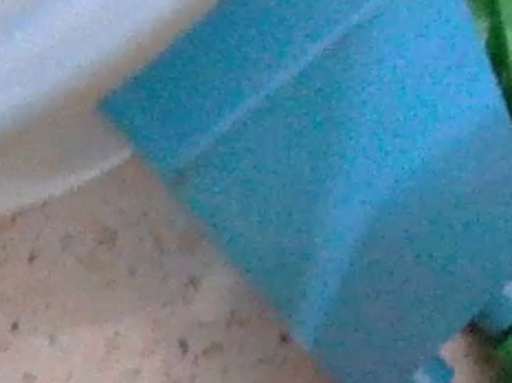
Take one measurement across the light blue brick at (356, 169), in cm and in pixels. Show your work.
Physical span ~ 3.0 cm
Endpoints: (240, 267), (489, 58)
Span in pixels = sqrt((489 - 240)**2 + (267 - 58)**2) = 325 px
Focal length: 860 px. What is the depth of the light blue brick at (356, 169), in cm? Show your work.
Depth = focal length * physical span / span in pixels = 860 * 3.0 / 325 = 7.9 cm
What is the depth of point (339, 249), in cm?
8.2
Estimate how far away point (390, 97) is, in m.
0.077
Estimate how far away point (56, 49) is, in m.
0.049
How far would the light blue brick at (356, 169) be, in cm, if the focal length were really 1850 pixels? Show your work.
Depth = focal length * physical span / span in pixels = 1850 * 3.0 / 325 = 17.1 cm
